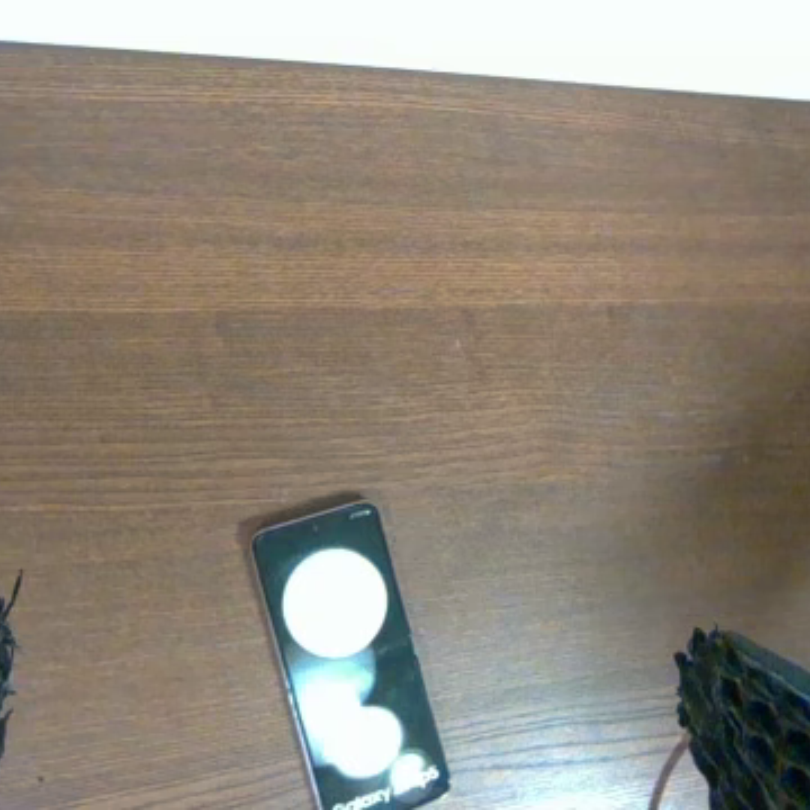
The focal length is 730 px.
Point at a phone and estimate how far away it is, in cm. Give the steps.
Position in the image: (363, 712)
Edge pixels: (286, 681), (412, 647)
Span in pixels = √((412 - 286)² + (681 - 647)²) = 131 px
Real span ≈ 7.0 cm
Depth = focal length × real span / span in pixels = 730 × 7.0 / 131 = 39.0 cm
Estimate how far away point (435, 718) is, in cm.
40.0
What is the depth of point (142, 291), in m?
0.389
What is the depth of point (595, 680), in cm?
42.5
